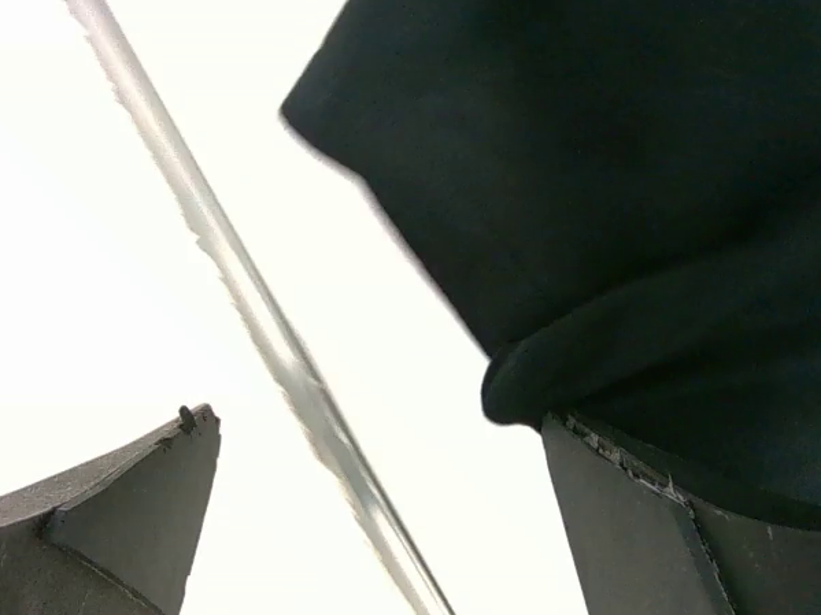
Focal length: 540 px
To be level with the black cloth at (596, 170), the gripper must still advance 1 inch.
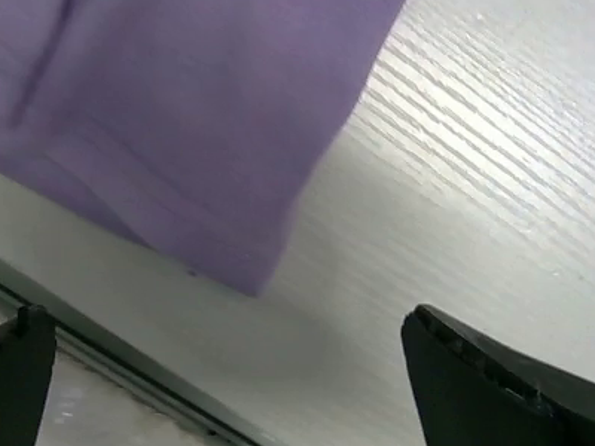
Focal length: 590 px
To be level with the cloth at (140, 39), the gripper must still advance 3 inches.
